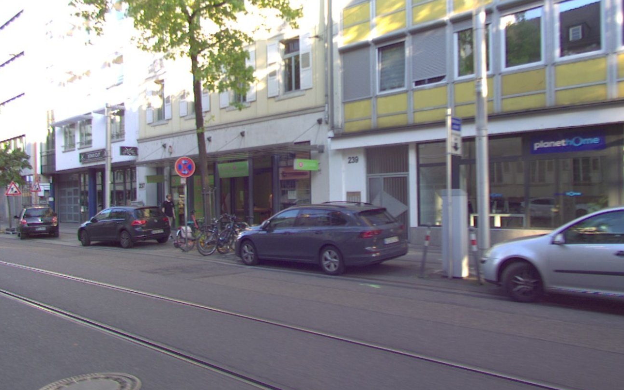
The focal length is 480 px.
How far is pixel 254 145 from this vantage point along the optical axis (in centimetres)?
1919

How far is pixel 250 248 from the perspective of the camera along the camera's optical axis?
38.8ft

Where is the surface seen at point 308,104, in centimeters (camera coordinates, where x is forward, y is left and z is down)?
(1748, 13, -319)

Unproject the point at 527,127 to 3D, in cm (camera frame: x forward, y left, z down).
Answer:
(1224, -541, -164)

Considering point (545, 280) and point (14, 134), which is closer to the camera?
point (545, 280)

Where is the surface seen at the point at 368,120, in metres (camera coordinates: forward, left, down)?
(15.68, -1.83, -2.33)

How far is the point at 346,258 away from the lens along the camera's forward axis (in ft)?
32.3

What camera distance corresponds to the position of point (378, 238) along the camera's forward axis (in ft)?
31.8

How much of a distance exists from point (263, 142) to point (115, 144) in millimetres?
12087

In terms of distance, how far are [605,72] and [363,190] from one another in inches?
289

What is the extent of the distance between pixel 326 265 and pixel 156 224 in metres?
9.12

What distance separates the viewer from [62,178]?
116 ft

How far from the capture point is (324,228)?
10.3 metres

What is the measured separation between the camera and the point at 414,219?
14689 millimetres

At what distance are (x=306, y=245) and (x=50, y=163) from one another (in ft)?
97.9

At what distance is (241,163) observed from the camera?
66.1 feet

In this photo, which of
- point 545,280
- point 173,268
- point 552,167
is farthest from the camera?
point 552,167

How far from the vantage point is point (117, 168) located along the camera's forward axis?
2952 cm

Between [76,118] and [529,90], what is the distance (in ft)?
82.8

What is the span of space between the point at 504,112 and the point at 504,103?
0.74 feet

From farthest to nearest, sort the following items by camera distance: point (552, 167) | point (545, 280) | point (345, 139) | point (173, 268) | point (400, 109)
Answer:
point (552, 167) → point (345, 139) → point (400, 109) → point (173, 268) → point (545, 280)

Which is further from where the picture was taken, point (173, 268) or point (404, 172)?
point (404, 172)

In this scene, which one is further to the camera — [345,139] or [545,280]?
[345,139]
